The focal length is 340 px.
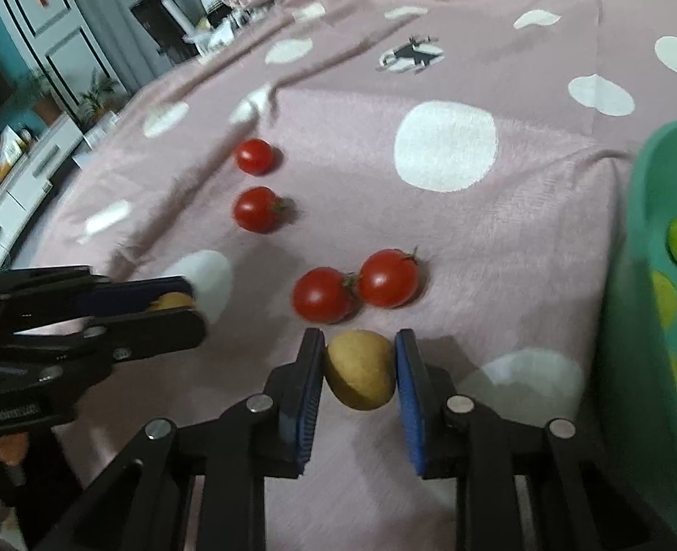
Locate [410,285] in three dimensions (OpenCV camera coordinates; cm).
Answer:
(3.2, 0.5, 15.2)

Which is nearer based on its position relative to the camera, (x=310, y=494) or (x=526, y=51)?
(x=310, y=494)

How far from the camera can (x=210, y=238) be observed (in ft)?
0.758

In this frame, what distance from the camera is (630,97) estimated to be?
0.619 feet

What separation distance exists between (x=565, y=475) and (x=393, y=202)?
177 millimetres

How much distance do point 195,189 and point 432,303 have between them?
196 mm

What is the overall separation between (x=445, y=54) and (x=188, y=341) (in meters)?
0.344

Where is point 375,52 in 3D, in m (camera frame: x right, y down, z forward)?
(0.038, -0.248, 0.320)

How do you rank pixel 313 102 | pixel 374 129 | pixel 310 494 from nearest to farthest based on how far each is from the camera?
pixel 310 494 < pixel 374 129 < pixel 313 102

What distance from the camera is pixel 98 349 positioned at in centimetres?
9.9

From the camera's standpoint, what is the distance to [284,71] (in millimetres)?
353

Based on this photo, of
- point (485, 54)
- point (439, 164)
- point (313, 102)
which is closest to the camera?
point (439, 164)

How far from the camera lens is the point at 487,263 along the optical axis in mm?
153

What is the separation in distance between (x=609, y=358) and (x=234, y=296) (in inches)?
7.55

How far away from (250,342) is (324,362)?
0.081 meters

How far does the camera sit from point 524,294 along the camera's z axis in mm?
129

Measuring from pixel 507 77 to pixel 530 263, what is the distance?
21.2cm

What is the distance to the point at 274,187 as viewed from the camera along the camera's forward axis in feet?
0.795

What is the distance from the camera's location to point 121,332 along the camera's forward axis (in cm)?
10.9

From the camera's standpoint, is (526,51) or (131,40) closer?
(526,51)

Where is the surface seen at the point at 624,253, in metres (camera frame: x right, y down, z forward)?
(0.102, -0.006, 0.090)

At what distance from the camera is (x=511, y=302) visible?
13.2 centimetres

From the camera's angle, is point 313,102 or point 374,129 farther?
point 313,102
